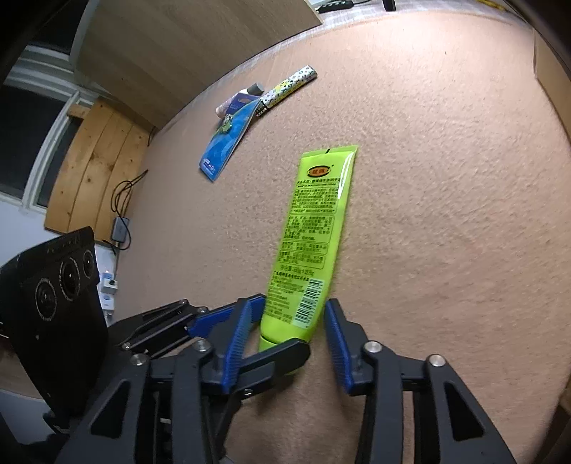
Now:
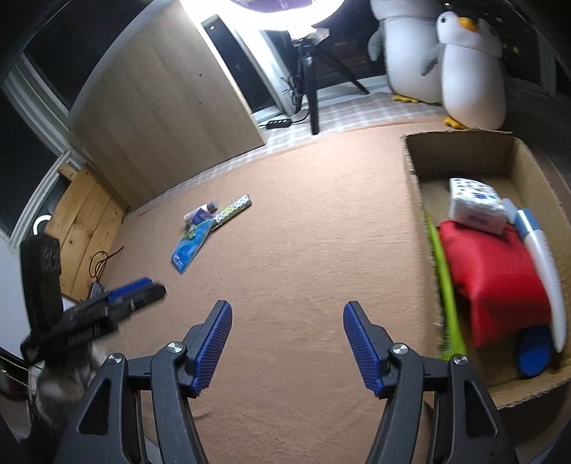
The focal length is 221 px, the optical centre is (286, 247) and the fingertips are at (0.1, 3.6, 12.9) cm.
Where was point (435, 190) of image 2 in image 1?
out of view
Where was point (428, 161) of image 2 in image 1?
out of view
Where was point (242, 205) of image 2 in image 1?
[302, 77]
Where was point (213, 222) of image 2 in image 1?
[258, 104]
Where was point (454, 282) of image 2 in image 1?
out of view
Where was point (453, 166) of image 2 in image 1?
out of view
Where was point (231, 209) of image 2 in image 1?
[285, 84]
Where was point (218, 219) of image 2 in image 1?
[266, 100]
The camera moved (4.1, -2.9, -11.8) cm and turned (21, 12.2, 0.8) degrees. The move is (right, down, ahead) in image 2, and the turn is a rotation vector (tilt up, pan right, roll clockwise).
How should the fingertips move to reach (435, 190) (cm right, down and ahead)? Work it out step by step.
Match in image 1: out of view, so can't triangulate
Estimated depth ≈ 21.3 cm
Right of the camera ≈ 17.8 cm
Down from the camera ≈ -6.8 cm
From the fingertips = (right, down, depth) − fingertips = (17.8, -6.8, 21.3) − (0.1, 3.6, 12.9) = (17.7, -10.4, 8.4) cm
Would the fingertips close on that exact spot? no
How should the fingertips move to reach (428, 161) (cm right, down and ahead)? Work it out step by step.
Match in image 1: out of view, so can't triangulate
Estimated depth ≈ 21.1 cm
Right of the camera ≈ 17.2 cm
Down from the camera ≈ -10.4 cm
From the fingertips = (right, down, depth) − fingertips = (17.2, -10.4, 21.1) − (0.1, 3.6, 12.9) = (17.1, -14.0, 8.2) cm
Would the fingertips close on that exact spot? no
